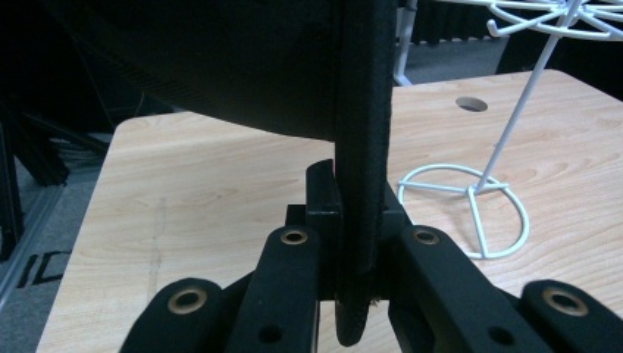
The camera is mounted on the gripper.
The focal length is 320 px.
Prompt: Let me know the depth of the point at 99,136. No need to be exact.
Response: That's 47 in.

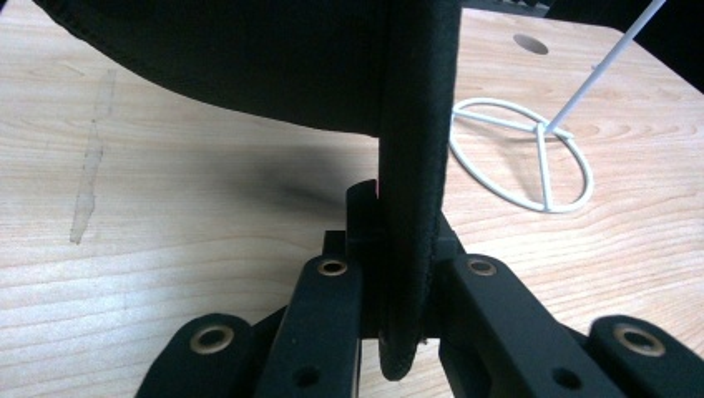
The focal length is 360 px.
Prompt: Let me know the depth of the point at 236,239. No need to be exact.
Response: That's 8 in.

